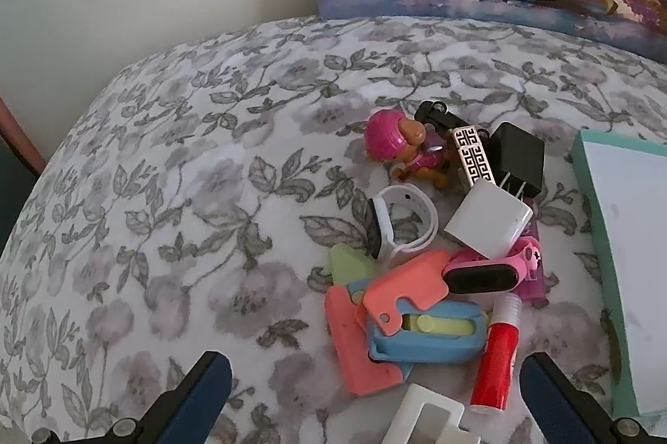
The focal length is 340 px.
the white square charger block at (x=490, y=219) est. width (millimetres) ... 39
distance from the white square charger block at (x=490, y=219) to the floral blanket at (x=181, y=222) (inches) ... 10.0
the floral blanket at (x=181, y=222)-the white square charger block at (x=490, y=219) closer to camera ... white square charger block
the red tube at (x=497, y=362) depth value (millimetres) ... 169
